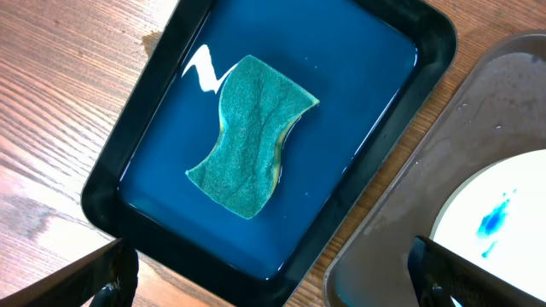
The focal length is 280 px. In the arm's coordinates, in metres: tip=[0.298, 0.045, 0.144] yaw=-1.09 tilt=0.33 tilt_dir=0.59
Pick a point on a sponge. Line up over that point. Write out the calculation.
Sponge: pixel (264, 101)
Where the gripper would land: (278, 174)
Offset right in the image ≈ -0.011 m
Offset up in the image ≈ 0.057 m
Image right, in the arm's axes = (cos(yaw), sin(yaw)) = (cos(-1.09), sin(-1.09)) = (0.462, -0.887)
Image up, in the arm's axes = (-sin(yaw), cos(yaw)) = (0.887, 0.462)
Move = offset right × image right + offset up × image up = -0.011 × (0.462, -0.887) + 0.057 × (0.887, 0.462) = (0.045, 0.036) m
New position = tip + move = (0.298, 0.045) + (0.045, 0.036) = (0.343, 0.081) m
Distance to move = √(0.045² + 0.036²) = 0.058 m
Lined up before the move (within 0.02 m)? 0.058 ≥ 0.02, so no
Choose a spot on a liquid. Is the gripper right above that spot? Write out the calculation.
Liquid: pixel (321, 41)
Where the gripper would land: (278, 174)
Offset right in the image ≈ 0.034 m
Offset up in the image ≈ 0.110 m
Image right, in the arm's axes = (cos(yaw), sin(yaw)) = (cos(-1.09), sin(-1.09)) = (0.462, -0.887)
Image up, in the arm's axes = (-sin(yaw), cos(yaw)) = (0.887, 0.462)
Move = offset right × image right + offset up × image up = 0.034 × (0.462, -0.887) + 0.110 × (0.887, 0.462) = (0.113, 0.021) m
New position = tip + move = (0.298, 0.045) + (0.113, 0.021) = (0.411, 0.066) m
Distance to move = √(0.113² + 0.021²) = 0.115 m
Lined up (within 0.02 m)? 0.115 ≥ 0.02, so no
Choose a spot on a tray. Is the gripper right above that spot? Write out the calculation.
Tray: pixel (480, 133)
Where the gripper would land: (278, 174)
Offset right in the image ≈ 0.174 m
Offset up in the image ≈ 0.035 m
Image right, in the arm's axes = (cos(yaw), sin(yaw)) = (cos(-1.09), sin(-1.09)) = (0.462, -0.887)
Image up, in the arm's axes = (-sin(yaw), cos(yaw)) = (0.887, 0.462)
Move = offset right × image right + offset up × image up = 0.174 × (0.462, -0.887) + 0.035 × (0.887, 0.462) = (0.111, -0.138) m
New position = tip + move = (0.298, 0.045) + (0.111, -0.138) = (0.409, -0.093) m
Distance to move = √(0.111² + (-0.138)²) = 0.177 m
Lined up (within 0.02 m)? 0.177 ≥ 0.02, so no
